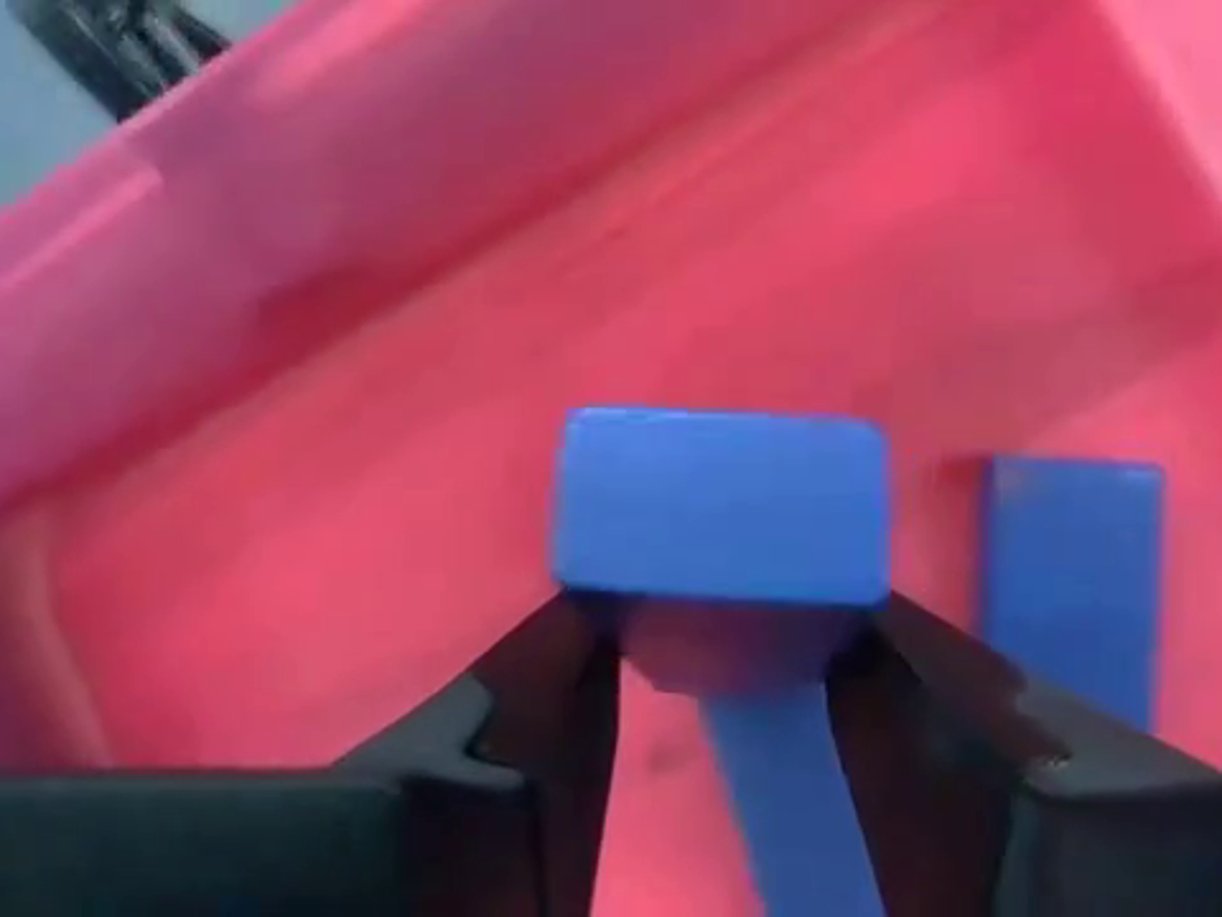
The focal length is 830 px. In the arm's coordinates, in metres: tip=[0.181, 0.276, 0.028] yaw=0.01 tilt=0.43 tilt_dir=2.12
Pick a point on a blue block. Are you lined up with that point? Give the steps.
Blue block: pixel (1073, 510)
Where the gripper would land: (728, 609)
Gap right in the picture ~ 0.050 m
Gap up in the picture ~ 0.011 m
Picture right, in the arm's axes = (cos(yaw), sin(yaw)) = (cos(0.01), sin(0.01)) = (1.000, 0.010)
Picture up, in the arm's axes = (-sin(yaw), cos(yaw)) = (-0.010, 1.000)
Move = gap right * picture right + gap up * picture up = 0.050 * (1.000, 0.010) + 0.011 * (-0.010, 1.000) = (0.050, 0.011) m
Target = tip + move = (0.181, 0.276) + (0.050, 0.011) = (0.231, 0.287) m
Length of the move = sqrt(0.050**2 + 0.011**2) = 0.051 m
Lined up (within 0.02 m)? 0.051 >= 0.02, so no
